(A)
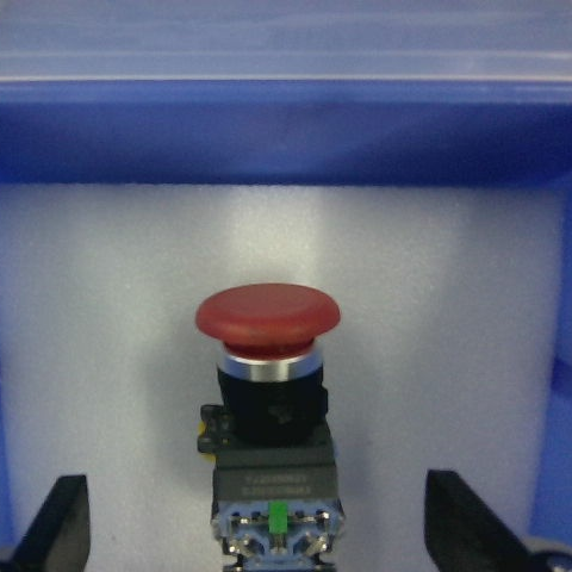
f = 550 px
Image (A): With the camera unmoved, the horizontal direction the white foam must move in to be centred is left.
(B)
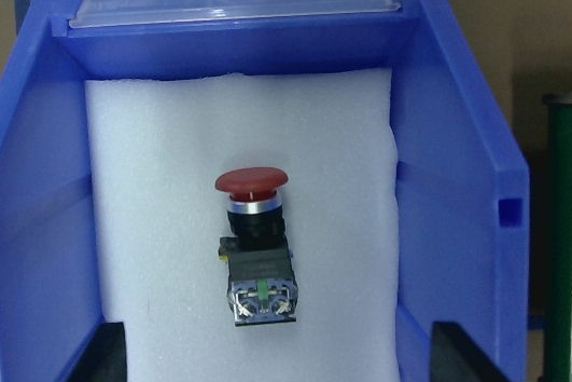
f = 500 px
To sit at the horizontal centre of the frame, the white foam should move right.
